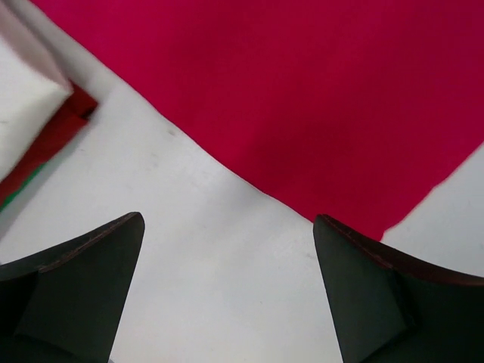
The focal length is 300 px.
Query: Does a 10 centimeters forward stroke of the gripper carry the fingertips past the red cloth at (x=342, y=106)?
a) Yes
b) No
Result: b)
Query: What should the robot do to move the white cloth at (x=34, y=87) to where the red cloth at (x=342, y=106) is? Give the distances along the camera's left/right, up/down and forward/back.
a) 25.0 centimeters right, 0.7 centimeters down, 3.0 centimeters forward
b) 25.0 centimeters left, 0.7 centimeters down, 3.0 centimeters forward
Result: a)
